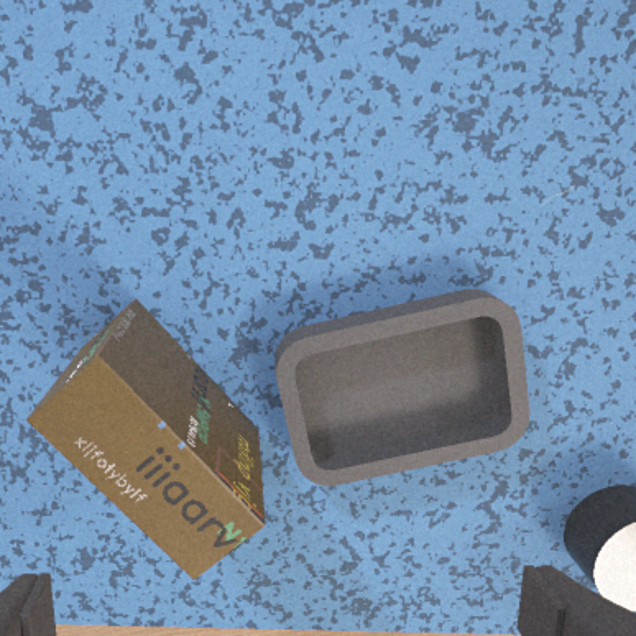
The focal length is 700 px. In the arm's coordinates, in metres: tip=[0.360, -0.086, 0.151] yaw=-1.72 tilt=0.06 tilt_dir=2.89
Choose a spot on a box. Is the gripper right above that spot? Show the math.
Box: at (158, 441)
Spot straight below the gripper: (260, 358)
Gap right in the image ≈ -0.037 m
Gap up in the image ≈ -0.002 m
Image right, in the arm's axes = (cos(yaw), sin(yaw)) = (cos(-1.72), sin(-1.72)) = (-0.149, -0.989)
Image up, in the arm's axes = (-sin(yaw), cos(yaw)) = (0.989, -0.149)
Move = gap right × image right + gap up × image up = -0.037 × (-0.149, -0.989) + (-0.002) × (0.989, -0.149) = (0.004, 0.037) m
Goal = tip + move = (0.360, -0.086) + (0.004, 0.037) = (0.364, -0.049) m
Distance to move = √(0.004² + 0.037²) = 0.037 m
Lined up (within 0.02 m)? 0.037 ≥ 0.02, so no
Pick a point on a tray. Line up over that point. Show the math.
Tray: at (403, 387)
Spot straight below the gripper: (260, 358)
Gap right in the image ≈ 0.067 m
Gap up in the image ≈ -0.014 m
Image right, in the arm's axes = (cos(yaw), sin(yaw)) = (cos(-1.72), sin(-1.72)) = (-0.149, -0.989)
Image up, in the arm's axes = (-sin(yaw), cos(yaw)) = (0.989, -0.149)
Move = gap right × image right + gap up × image up = 0.067 × (-0.149, -0.989) + (-0.014) × (0.989, -0.149) = (-0.024, -0.064) m
Goal = tip + move = (0.360, -0.086) + (-0.024, -0.064) = (0.336, -0.150) m
Distance to move = √((-0.024)² + (-0.064)²) = 0.068 m
Lined up before the move (within 0.02 m)? 0.068 ≥ 0.02, so no
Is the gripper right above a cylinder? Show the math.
Cylinder: at (633, 548)
Spot straight below the gripper: (260, 358)
Gap right in the image ≈ 0.169 m
Gap up in the image ≈ -0.083 m
Image right, in the arm's axes = (cos(yaw), sin(yaw)) = (cos(-1.72), sin(-1.72)) = (-0.149, -0.989)
Image up, in the arm's axes = (-sin(yaw), cos(yaw)) = (0.989, -0.149)
Move = gap right × image right + gap up × image up = 0.169 × (-0.149, -0.989) + (-0.083) × (0.989, -0.149) = (-0.107, -0.155) m
Goal = tip + move = (0.360, -0.086) + (-0.107, -0.155) = (0.253, -0.241) m
Distance to move = √((-0.107)² + (-0.155)²) = 0.188 m
Lined up (within 0.02 m)? 0.188 ≥ 0.02, so no
